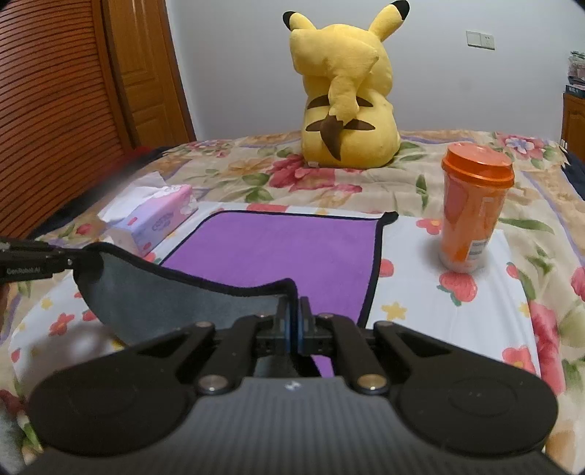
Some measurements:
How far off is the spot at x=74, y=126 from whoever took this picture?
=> 61.0 cm.
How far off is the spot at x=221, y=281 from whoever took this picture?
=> 31.5 cm.
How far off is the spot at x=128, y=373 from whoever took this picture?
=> 5.2 cm.
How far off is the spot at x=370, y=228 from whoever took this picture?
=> 36.1 cm.
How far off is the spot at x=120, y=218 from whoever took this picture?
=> 38.0 cm.
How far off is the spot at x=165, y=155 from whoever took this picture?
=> 88.4 cm.
